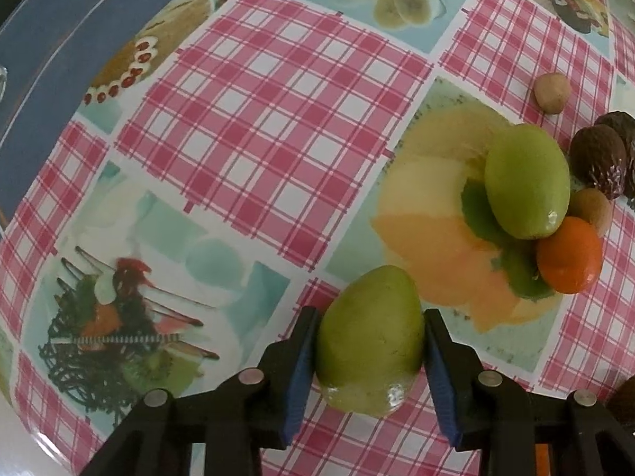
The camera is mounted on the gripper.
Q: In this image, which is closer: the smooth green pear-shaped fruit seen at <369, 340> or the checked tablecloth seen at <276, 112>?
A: The smooth green pear-shaped fruit.
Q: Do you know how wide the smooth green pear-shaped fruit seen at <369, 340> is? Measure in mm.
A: 35 mm.
